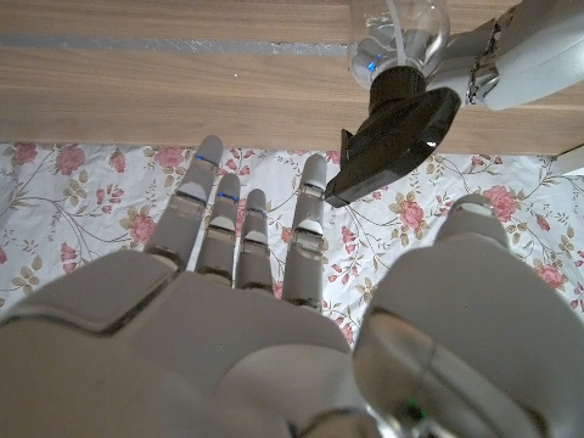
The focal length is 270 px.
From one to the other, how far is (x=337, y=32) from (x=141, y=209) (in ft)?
1.588

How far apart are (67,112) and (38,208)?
21.8cm

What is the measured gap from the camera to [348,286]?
0.578 metres

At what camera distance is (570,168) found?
62.9 centimetres

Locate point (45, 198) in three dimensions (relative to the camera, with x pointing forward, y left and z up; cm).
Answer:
(54.6, 50.8, 3.8)

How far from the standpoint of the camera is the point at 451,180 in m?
0.629

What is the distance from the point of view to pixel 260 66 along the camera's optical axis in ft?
1.213

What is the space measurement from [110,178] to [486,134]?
0.781 meters

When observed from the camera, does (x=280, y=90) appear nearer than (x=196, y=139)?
Yes

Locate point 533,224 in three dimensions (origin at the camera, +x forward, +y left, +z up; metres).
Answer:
(0.630, -0.550, -0.012)

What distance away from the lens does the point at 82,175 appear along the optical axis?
22.21 inches

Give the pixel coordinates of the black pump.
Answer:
(393, 138)

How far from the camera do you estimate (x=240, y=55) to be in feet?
1.158

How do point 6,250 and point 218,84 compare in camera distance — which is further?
point 6,250

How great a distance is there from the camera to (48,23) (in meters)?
0.302

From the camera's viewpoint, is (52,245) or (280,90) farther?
(52,245)

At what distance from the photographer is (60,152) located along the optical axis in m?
0.564

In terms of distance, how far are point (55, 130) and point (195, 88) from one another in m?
0.321
